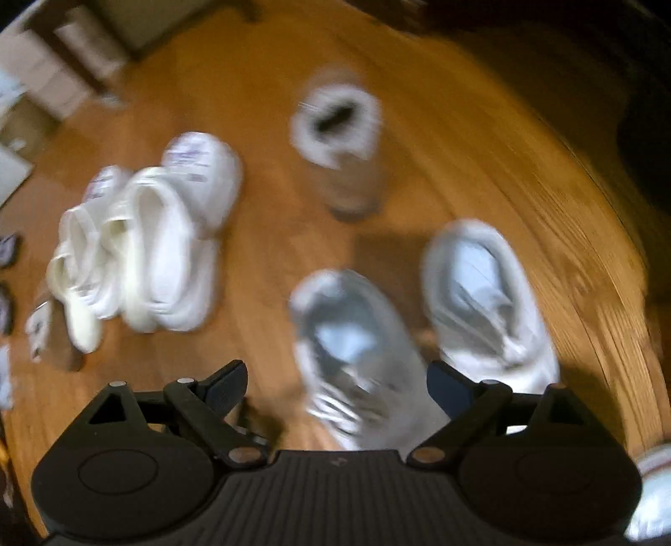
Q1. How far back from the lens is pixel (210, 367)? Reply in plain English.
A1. Looking through the camera, pixel (210, 367) is about 33.8 centimeters away.

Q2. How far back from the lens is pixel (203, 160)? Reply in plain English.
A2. Looking through the camera, pixel (203, 160) is about 33.5 centimeters away.

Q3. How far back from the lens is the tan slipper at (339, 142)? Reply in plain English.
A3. Looking through the camera, the tan slipper at (339, 142) is about 25.8 centimeters away.

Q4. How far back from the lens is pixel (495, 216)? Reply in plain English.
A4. Looking through the camera, pixel (495, 216) is about 29.9 centimeters away.

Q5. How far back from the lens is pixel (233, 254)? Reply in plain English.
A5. Looking through the camera, pixel (233, 254) is about 36.6 centimeters away.

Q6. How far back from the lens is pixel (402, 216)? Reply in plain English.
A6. Looking through the camera, pixel (402, 216) is about 32.5 centimeters away.

